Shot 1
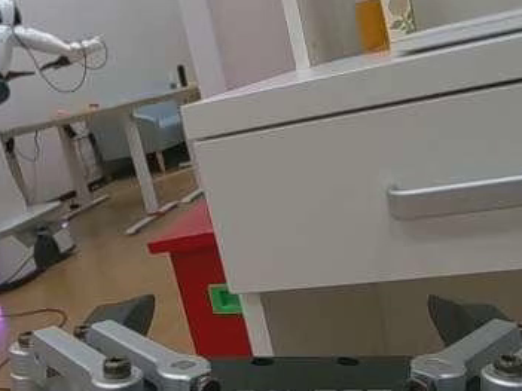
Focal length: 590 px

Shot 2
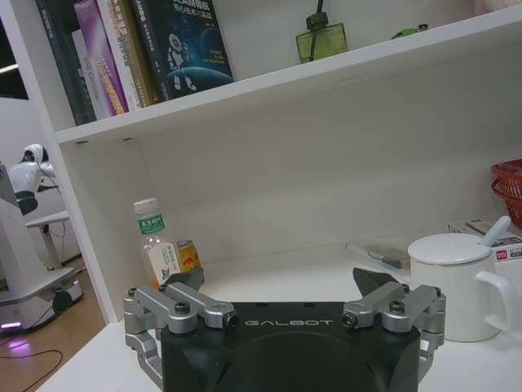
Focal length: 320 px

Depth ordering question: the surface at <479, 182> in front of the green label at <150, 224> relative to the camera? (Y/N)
N
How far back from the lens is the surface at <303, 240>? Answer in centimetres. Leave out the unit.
71.1
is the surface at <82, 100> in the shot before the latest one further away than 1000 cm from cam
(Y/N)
N
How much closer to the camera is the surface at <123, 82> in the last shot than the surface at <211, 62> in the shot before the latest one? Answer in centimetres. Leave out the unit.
45.1
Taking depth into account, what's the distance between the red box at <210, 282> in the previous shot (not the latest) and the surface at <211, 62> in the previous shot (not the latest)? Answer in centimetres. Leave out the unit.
42.7
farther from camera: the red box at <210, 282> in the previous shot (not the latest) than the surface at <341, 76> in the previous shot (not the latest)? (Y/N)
Y
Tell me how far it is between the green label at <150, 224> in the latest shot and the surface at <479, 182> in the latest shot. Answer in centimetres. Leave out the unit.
61.8
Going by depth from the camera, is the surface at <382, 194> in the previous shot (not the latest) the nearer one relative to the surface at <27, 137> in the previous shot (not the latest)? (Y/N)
Y
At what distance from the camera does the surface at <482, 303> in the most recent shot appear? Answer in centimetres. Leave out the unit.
32.4
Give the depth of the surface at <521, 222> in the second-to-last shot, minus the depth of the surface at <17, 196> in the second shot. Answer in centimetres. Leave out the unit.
-207.9
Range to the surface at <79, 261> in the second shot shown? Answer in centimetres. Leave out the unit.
380.5
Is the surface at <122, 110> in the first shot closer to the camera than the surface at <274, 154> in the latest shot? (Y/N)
N
